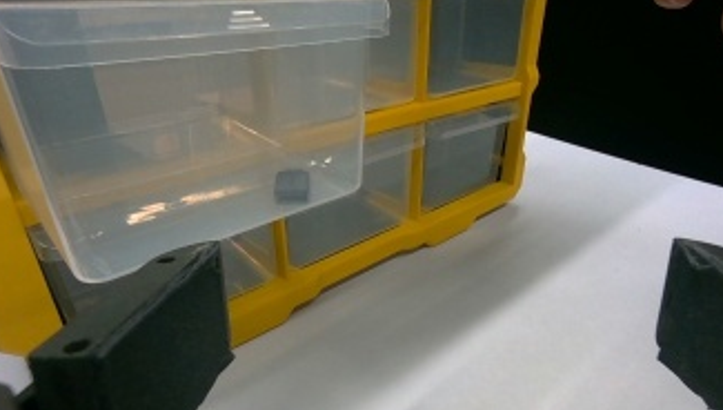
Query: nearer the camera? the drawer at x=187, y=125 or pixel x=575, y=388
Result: Closer: the drawer at x=187, y=125
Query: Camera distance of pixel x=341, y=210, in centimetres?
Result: 34.1 centimetres from the camera.
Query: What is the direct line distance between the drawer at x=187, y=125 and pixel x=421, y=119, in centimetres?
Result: I get 20.0 centimetres.
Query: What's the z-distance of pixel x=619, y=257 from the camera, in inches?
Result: I'd say 15.3 inches.
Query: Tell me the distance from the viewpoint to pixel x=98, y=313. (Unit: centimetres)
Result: 7.2 centimetres from the camera.
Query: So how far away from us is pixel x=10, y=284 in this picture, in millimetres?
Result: Close to 215 millimetres.
